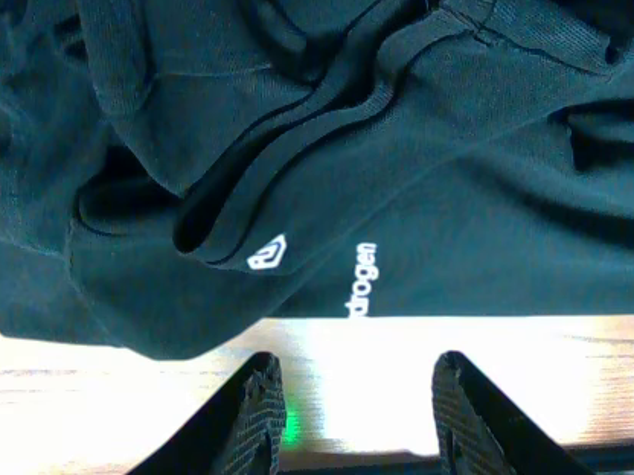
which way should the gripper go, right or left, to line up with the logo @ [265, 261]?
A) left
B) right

A

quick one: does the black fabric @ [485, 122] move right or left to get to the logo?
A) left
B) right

A

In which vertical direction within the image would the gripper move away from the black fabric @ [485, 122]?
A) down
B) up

A

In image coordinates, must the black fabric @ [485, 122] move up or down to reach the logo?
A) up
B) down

B

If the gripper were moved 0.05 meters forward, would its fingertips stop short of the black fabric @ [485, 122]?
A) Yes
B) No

A

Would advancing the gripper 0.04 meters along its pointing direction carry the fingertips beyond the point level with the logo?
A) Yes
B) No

B

